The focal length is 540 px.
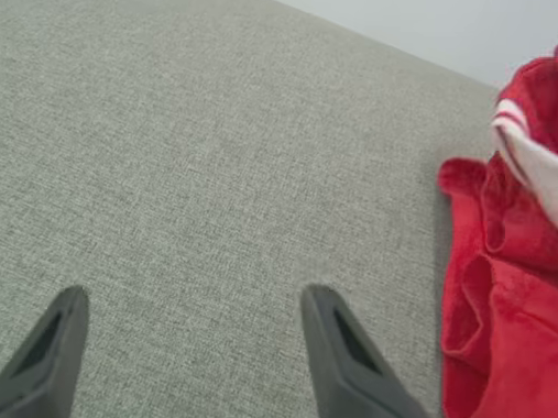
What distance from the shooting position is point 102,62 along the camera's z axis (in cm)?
27.2

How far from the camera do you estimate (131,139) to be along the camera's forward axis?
23.0 centimetres

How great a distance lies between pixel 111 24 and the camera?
1.024 ft

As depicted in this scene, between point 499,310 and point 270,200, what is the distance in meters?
0.094

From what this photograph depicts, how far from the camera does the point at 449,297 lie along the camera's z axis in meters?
0.215

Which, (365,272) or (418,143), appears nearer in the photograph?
(365,272)

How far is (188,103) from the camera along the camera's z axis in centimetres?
26.5

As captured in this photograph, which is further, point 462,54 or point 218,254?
point 462,54

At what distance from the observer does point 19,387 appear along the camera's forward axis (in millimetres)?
71

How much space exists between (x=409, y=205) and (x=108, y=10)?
21.6 centimetres

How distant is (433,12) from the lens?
0.629 metres

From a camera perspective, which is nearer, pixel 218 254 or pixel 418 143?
pixel 218 254

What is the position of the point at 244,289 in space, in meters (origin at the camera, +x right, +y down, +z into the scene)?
(-0.013, 0.030, 0.193)

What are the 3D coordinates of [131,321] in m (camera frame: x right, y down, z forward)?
(-0.049, 0.038, 0.172)

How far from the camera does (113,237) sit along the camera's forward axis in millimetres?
191

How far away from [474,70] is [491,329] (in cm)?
51.8
